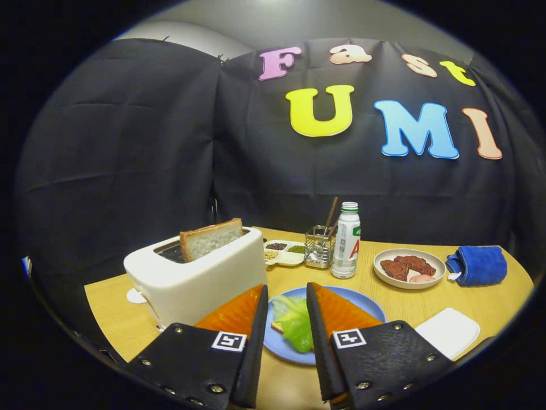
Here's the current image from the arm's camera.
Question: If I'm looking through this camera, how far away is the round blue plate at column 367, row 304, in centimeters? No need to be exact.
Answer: 26 cm, roughly.

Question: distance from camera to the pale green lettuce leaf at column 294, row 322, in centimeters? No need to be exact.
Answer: That's 21 cm.

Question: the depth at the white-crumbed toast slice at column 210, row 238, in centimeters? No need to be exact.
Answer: 25 cm, roughly.

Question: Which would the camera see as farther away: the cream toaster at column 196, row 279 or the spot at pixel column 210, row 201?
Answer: The spot at pixel column 210, row 201 is the farther one.

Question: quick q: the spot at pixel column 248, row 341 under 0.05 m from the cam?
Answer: nope

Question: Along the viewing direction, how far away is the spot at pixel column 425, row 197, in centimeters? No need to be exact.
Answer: Around 57 cm.

